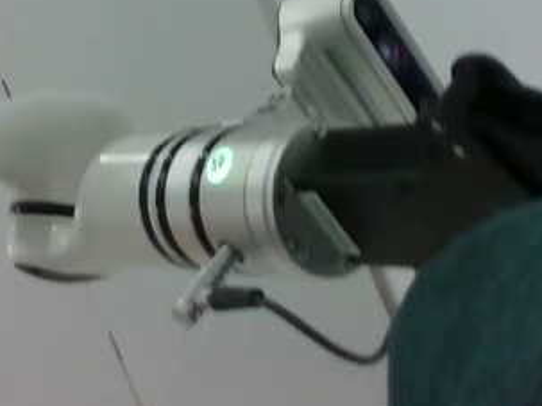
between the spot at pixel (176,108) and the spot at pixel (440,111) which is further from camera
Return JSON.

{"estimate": "spot at pixel (176,108)"}

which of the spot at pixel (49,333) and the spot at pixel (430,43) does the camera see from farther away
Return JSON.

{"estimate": "spot at pixel (49,333)"}

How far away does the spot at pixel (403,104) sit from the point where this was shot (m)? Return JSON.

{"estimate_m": 0.416}

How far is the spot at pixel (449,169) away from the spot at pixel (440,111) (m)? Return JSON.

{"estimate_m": 0.017}

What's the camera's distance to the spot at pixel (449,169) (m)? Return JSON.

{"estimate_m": 0.309}

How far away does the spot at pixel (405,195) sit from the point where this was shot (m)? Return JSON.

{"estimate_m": 0.329}

